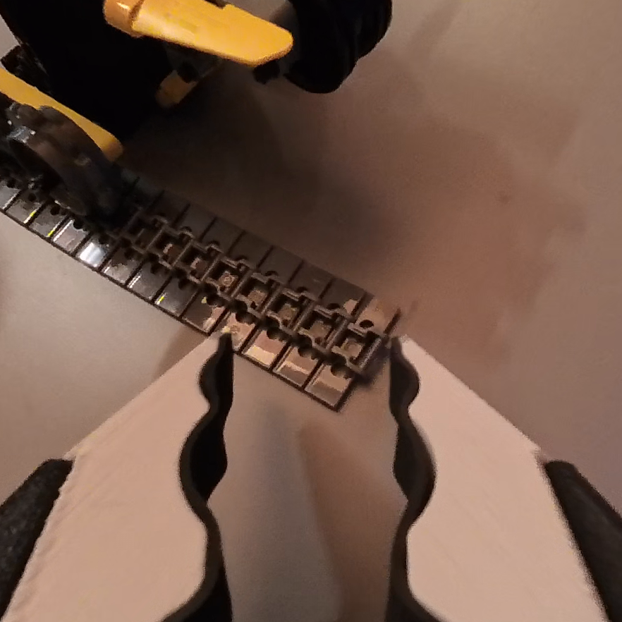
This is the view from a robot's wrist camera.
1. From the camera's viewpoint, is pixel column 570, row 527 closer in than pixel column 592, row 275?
yes
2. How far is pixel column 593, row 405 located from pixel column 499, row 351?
3.0 centimetres
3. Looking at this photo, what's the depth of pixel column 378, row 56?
22.9 centimetres
